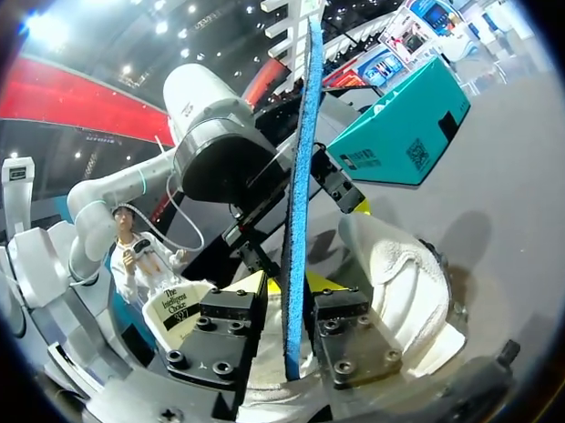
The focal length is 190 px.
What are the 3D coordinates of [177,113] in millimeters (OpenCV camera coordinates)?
(-134, -123, 195)

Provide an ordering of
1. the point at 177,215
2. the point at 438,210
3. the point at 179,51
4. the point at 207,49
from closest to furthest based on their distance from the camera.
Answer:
the point at 438,210 < the point at 177,215 < the point at 179,51 < the point at 207,49

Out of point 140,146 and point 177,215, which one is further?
point 140,146

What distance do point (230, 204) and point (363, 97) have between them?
296.3 cm

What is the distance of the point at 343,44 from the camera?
217.03 inches

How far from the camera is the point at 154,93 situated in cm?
391.2

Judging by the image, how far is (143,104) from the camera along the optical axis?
376.6 centimetres

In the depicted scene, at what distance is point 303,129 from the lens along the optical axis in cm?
7.4

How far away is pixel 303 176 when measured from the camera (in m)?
0.07

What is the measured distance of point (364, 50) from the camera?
5422mm

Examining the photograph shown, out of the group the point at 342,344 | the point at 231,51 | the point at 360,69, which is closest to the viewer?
the point at 342,344

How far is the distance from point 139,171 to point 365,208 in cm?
62.0

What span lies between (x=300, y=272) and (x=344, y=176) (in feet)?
0.33

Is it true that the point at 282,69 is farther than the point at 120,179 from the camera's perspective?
Yes

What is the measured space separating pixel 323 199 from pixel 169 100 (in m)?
0.62

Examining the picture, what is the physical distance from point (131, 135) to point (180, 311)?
20.829 ft

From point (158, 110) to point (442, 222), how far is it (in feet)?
21.29

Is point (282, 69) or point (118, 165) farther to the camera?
point (282, 69)

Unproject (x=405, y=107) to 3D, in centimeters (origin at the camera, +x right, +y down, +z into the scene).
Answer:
(21.1, -17.3, 24.4)

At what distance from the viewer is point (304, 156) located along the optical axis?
0.244ft

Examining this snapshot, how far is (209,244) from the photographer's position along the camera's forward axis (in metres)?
2.69

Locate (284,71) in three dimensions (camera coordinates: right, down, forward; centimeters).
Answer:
(8.9, -515.8, 577.2)

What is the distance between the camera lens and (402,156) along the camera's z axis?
265mm
